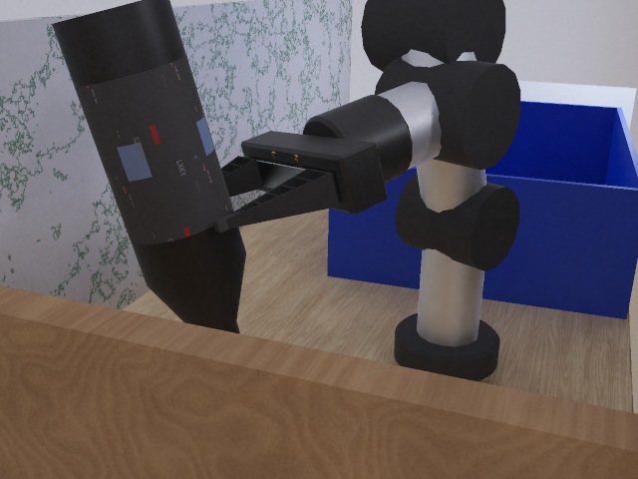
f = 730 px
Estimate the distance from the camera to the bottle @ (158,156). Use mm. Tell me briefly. About 467mm.
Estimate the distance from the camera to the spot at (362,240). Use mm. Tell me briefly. About 1009mm.
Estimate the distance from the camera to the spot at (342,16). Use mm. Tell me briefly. About 1921mm.
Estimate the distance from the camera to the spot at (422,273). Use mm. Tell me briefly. About 787mm.
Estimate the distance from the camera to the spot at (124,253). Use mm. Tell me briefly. About 1137mm.
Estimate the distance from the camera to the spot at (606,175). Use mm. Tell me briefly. About 1435mm.
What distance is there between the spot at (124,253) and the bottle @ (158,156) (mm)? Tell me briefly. Straight line: 703mm.
